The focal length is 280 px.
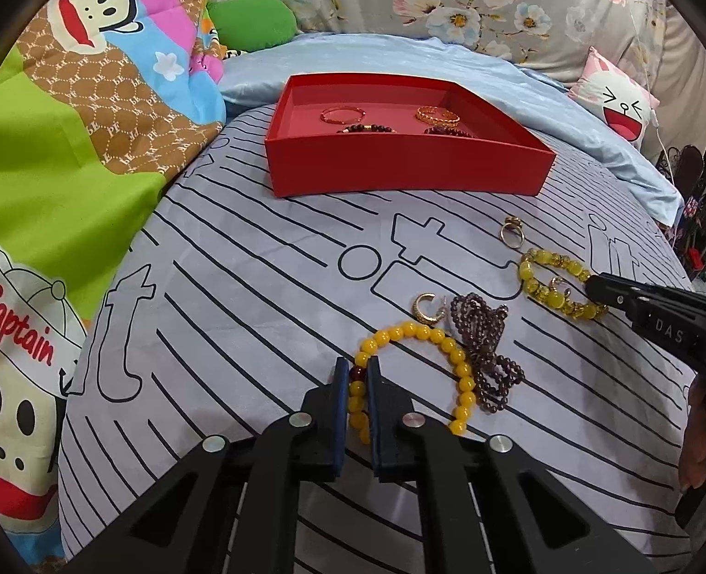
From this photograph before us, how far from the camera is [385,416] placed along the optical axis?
3.26 inches

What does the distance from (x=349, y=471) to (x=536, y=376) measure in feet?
0.354

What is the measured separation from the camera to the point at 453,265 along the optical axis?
0.547 ft

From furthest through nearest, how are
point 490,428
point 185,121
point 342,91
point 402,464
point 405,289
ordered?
point 342,91, point 185,121, point 405,289, point 490,428, point 402,464

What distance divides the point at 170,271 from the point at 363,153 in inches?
5.94

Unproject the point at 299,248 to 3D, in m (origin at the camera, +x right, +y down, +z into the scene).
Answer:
(-0.033, -0.023, 0.170)

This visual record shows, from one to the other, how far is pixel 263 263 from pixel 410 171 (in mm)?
124

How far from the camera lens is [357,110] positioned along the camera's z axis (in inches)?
12.59

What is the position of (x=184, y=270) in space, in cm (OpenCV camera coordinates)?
(-10.7, -1.1, 15.8)

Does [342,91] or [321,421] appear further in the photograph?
[342,91]

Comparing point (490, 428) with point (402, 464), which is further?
point (490, 428)

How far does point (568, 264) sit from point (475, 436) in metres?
0.150

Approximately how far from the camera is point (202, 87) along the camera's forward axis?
30.2 centimetres

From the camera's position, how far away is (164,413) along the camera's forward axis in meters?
0.106

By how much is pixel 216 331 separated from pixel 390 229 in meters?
0.123

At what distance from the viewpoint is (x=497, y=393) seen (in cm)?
11.8

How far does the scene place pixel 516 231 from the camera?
0.189 m

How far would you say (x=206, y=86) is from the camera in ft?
0.998

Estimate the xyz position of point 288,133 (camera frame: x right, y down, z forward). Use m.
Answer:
(-0.071, -0.166, 0.271)

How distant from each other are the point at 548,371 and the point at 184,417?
0.190 metres

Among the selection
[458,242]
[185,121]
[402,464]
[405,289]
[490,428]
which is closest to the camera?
[402,464]

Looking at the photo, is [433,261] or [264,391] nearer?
[264,391]

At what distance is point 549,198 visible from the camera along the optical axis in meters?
0.224
